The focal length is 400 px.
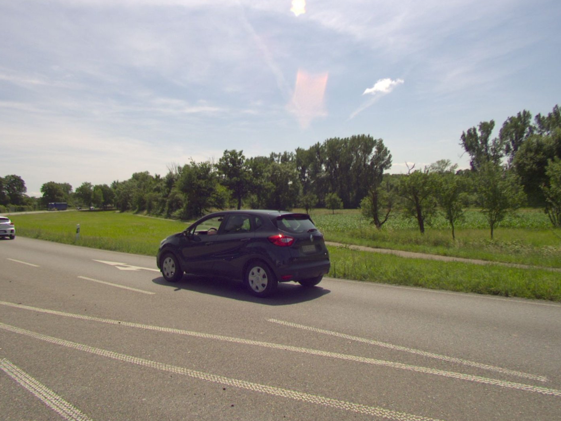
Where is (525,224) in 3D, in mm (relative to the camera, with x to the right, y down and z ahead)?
(21680, 1244, 37292)

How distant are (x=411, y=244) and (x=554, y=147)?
19.7 meters

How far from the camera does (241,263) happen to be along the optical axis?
7289 millimetres

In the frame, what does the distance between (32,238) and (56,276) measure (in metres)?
19.5

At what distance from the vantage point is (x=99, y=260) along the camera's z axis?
12.8 m

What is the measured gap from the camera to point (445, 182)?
24.2 metres

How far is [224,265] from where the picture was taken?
24.2ft

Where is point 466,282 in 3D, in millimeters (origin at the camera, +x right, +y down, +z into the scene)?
(3648, 1375, 8198)

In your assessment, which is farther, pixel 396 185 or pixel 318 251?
pixel 396 185

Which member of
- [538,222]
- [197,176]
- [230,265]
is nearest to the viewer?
[230,265]

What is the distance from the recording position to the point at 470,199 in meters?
23.6

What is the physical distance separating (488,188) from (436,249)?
6787mm

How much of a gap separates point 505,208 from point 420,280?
15.2 metres

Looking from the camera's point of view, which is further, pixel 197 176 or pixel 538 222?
pixel 197 176

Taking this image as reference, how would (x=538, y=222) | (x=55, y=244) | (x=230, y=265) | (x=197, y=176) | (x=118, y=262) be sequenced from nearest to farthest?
(x=230, y=265) → (x=118, y=262) → (x=55, y=244) → (x=538, y=222) → (x=197, y=176)

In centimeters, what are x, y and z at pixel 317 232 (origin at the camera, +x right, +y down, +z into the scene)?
(60, 35, 653)

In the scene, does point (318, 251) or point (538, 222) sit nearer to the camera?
point (318, 251)

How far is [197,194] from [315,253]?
5580 centimetres

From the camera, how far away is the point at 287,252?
6.59 meters

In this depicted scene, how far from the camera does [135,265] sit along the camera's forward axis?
461 inches

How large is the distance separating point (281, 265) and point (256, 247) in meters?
0.60

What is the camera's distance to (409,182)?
945 inches

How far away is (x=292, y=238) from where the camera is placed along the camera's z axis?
263 inches
